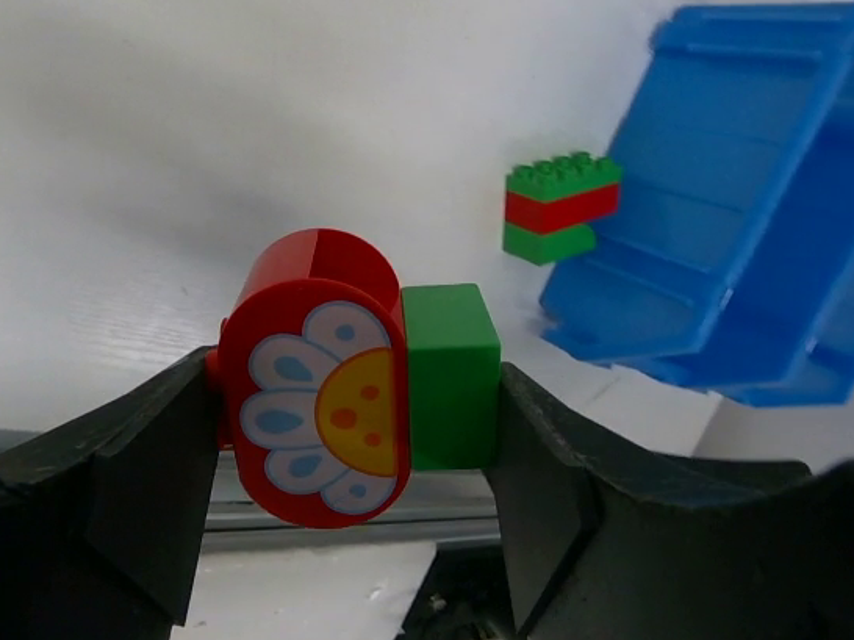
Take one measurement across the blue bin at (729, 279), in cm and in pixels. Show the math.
Physical size ~ 25.2 cm
Edges: (710, 7), (710, 387)
Size in the image = 387 - 7 = 380 px
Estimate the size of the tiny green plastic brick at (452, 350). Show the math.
Physical size ~ 4.2 cm
Edges: (449, 286), (459, 469)
Size in the image = sqrt((459 - 449)**2 + (469 - 286)**2) = 183 px
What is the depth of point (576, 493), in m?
0.08
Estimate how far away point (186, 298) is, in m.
0.28
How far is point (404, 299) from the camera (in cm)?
14.5
